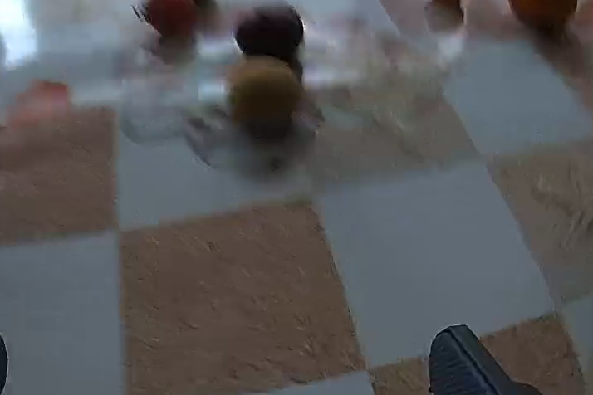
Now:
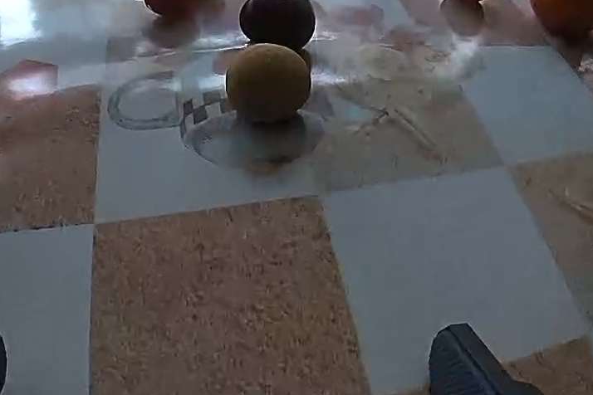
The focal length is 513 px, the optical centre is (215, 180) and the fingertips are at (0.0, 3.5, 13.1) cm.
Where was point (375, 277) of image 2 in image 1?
[367, 266]
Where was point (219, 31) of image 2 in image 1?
[217, 42]
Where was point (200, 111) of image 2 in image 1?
[202, 123]
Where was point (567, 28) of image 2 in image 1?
[543, 23]
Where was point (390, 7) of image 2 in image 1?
[374, 11]
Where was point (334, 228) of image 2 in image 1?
[328, 225]
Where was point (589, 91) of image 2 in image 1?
[563, 83]
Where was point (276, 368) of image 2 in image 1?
[283, 347]
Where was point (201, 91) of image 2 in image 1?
[203, 104]
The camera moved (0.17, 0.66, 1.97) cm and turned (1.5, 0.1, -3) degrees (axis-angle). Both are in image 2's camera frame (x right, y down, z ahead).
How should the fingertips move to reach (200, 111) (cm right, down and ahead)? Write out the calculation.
Match in image 1: (202, 123)
Lens distortion: small
Corrected for the turn = (202, 123) rotated by (-1.5, -0.1, 3) degrees = (204, 136)
Shift in y = 136 - 111 = 25 px
Pixels from centre = 136 - 180 = -44 px
Depth = (focal length * move down - pixels from centre * move ahead) / shift = (513 * 0.66 - (-44) * 1.97) / 25 = (338.58 - (-86.68)) / 25 = 425.26 / 25 = 17.0 cm
Right of the camera = (x - centre x) * depth / focal length = (200 - 215) * 17.0 / 513 = -0.5 cm
Down from the camera = (y - centre y) * depth / focal length = (111 - 180) * 17.0 / 513 = -2.3 cm
From the fingertips = (right, down, depth) - fingertips = (-0.5, -2.3, 17.0) - (0.0, 3.5, 13.1) = (-0.5, -5.8, 3.9) cm
Between the fingers? no
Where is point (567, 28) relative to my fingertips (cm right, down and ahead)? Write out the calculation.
Match in image 1: (543, 23)
Lens distortion: too large to triangulate
Depth by eye: about 18.9 cm
Right of the camera: about 16.3 cm
Down from the camera: about -7.1 cm
From the fingertips = (right, down, depth) - fingertips = (16.3, -7.1, 18.9) - (0.0, 3.5, 13.1) = (16.3, -10.6, 5.8) cm
Between the fingers? no
